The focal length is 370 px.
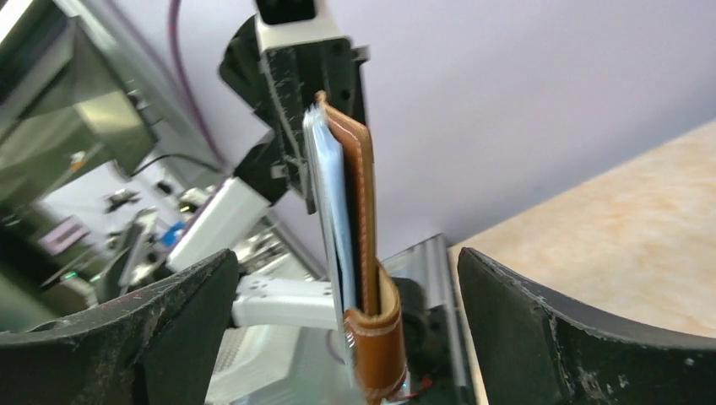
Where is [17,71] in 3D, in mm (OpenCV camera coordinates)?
(-3060, -1201, 3246)

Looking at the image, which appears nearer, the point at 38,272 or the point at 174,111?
the point at 174,111

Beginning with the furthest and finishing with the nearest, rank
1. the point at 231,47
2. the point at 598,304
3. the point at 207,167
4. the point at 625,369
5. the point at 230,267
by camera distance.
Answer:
the point at 207,167
the point at 598,304
the point at 231,47
the point at 230,267
the point at 625,369

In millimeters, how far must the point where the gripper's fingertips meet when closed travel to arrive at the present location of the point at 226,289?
48

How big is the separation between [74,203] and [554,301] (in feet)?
13.26

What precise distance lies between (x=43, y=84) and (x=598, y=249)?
4.38 m

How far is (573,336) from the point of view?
0.07 m

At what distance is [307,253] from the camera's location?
848mm

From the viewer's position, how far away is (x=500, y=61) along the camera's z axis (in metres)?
0.61

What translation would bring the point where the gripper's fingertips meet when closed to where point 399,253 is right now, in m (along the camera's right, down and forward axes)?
(0.098, 0.090, 0.681)

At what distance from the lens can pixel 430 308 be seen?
63.8 cm

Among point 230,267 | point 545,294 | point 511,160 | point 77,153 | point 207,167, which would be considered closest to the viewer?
point 545,294

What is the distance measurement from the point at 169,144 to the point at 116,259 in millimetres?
273

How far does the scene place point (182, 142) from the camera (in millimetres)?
730

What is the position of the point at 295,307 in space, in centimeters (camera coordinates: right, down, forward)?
(-8.2, 13.5, 48.2)

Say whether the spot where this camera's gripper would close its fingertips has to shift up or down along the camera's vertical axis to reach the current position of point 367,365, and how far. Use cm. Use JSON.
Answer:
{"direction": "down", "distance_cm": 2.4}

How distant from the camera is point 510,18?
582 millimetres

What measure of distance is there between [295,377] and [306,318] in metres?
0.28

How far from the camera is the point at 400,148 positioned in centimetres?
71.4

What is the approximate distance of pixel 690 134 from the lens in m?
0.58

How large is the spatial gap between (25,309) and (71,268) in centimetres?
113.0

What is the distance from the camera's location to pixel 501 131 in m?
0.67

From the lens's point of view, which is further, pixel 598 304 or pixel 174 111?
pixel 174 111

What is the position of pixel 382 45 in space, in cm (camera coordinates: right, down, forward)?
(4.1, -27.5, 62.5)

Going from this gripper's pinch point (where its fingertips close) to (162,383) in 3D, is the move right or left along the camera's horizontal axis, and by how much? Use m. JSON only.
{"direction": "left", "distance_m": 0.045}

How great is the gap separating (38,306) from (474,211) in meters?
4.79

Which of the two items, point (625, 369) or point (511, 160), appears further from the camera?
point (511, 160)
